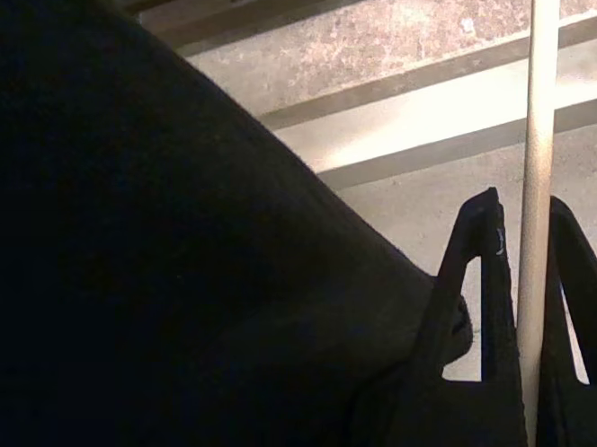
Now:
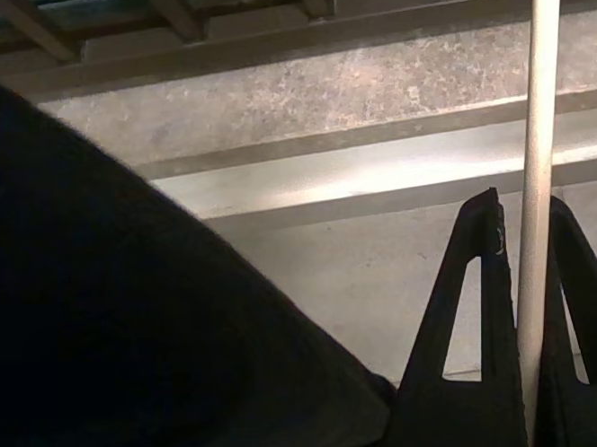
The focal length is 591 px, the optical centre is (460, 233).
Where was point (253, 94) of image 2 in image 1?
[305, 48]
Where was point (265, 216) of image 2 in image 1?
[331, 175]
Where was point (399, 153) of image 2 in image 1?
[459, 96]
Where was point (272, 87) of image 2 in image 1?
[324, 38]
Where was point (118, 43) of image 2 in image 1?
[170, 12]
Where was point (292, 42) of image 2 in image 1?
out of view
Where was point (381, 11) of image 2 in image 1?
out of view
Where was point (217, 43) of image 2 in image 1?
out of view
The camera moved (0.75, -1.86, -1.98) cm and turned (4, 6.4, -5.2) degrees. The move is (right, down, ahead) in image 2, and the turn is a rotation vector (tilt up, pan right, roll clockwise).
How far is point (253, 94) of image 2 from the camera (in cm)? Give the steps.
In image 1: (305, 48)
Lens distortion: small
Corrected for the turn = (305, 48) rotated by (-4, -6.4, 5.2) degrees = (252, 70)
Shift in y = 70 - 94 = -24 px
Pixels from centre = 70 - 233 = -163 px
Depth = (focal length * move down - pixels from centre * move ahead) / shift = (591 * (-1.86) - (-163) * (-1.98)) / (-24) = (-1099.26 - 322.74) / (-24) = -1422 / (-24) = 59.2 cm
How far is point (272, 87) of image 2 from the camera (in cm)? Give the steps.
In image 1: (324, 38)
Lens distortion: small
Corrected for the turn = (324, 38) rotated by (-4, -6.4, 5.2) degrees = (273, 63)
Shift in y = 63 - 87 = -24 px
Pixels from centre = 63 - 233 = -170 px
Depth = (focal length * move down - pixels from centre * move ahead) / shift = (591 * (-1.86) - (-170) * (-1.98)) / (-24) = (-1099.26 - 336.6) / (-24) = -1435.86 / (-24) = 59.8 cm
